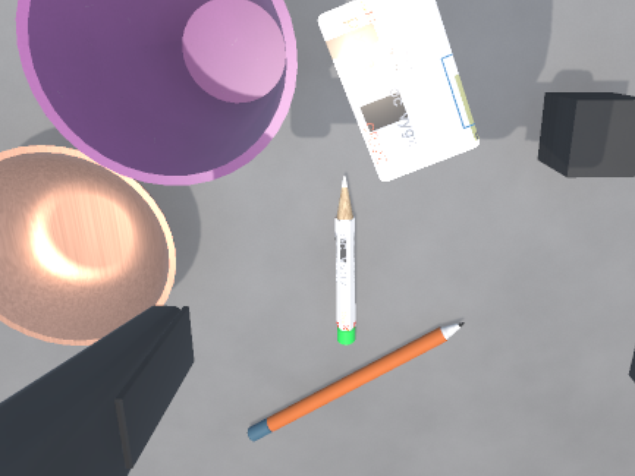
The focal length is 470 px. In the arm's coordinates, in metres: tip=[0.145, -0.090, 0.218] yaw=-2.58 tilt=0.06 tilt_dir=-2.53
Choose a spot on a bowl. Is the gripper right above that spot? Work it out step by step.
Bowl: pixel (78, 246)
Spot straight below the gripper: (374, 168)
Offset right in the image ≈ -0.149 m
Offset up in the image ≈ -0.043 m
Image right, in the arm's axes = (cos(yaw), sin(yaw)) = (cos(-2.58), sin(-2.58)) = (-0.846, -0.533)
Image up, in the arm's axes = (-sin(yaw), cos(yaw)) = (0.533, -0.846)
Move = offset right × image right + offset up × image up = -0.149 × (-0.846, -0.533) + (-0.043) × (0.533, -0.846) = (0.103, 0.116) m
Goal = tip + move = (0.145, -0.090) + (0.103, 0.116) = (0.248, 0.026) m
Distance to move = √(0.103² + 0.116²) = 0.155 m
Lined up (within 0.02 m)? 0.155 ≥ 0.02, so no
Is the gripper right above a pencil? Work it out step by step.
Pencil: pixel (345, 268)
Spot straight below the gripper: (374, 168)
Offset right in the image ≈ -0.014 m
Offset up in the image ≈ -0.052 m
Image right, in the arm's axes = (cos(yaw), sin(yaw)) = (cos(-2.58), sin(-2.58)) = (-0.846, -0.533)
Image up, in the arm's axes = (-sin(yaw), cos(yaw)) = (0.533, -0.846)
Move = offset right × image right + offset up × image up = -0.014 × (-0.846, -0.533) + (-0.052) × (0.533, -0.846) = (-0.016, 0.051) m
Goal = tip + move = (0.145, -0.090) + (-0.016, 0.051) = (0.129, -0.039) m
Distance to move = √((-0.016)² + 0.051²) = 0.053 m
Lined up (within 0.02 m)? 0.053 ≥ 0.02, so no
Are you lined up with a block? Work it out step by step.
Block: pixel (594, 134)
Spot straight below the gripper: (374, 168)
Offset right in the image ≈ 0.093 m
Offset up in the image ≈ 0.026 m
Image right, in the arm's axes = (cos(yaw), sin(yaw)) = (cos(-2.58), sin(-2.58)) = (-0.846, -0.533)
Image up, in the arm's axes = (-sin(yaw), cos(yaw)) = (0.533, -0.846)
Move = offset right × image right + offset up × image up = 0.093 × (-0.846, -0.533) + 0.026 × (0.533, -0.846) = (-0.065, -0.072) m
Goal = tip + move = (0.145, -0.090) + (-0.065, -0.072) = (0.080, -0.162) m
Distance to move = √((-0.065)² + (-0.072)²) = 0.097 m
Lined up (within 0.02 m)? 0.097 ≥ 0.02, so no
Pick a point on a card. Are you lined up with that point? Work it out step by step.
Card: pixel (401, 76)
Spot straight below the gripper: (374, 168)
Offset right in the image ≈ 0.011 m
Offset up in the image ≈ 0.046 m
Image right, in the arm's axes = (cos(yaw), sin(yaw)) = (cos(-2.58), sin(-2.58)) = (-0.846, -0.533)
Image up, in the arm's axes = (-sin(yaw), cos(yaw)) = (0.533, -0.846)
Move = offset right × image right + offset up × image up = 0.011 × (-0.846, -0.533) + 0.046 × (0.533, -0.846) = (0.015, -0.045) m
Goal = tip + move = (0.145, -0.090) + (0.015, -0.045) = (0.160, -0.135) m
Distance to move = √(0.015² + (-0.045)²) = 0.047 m
Lined up (within 0.02 m)? 0.047 ≥ 0.02, so no
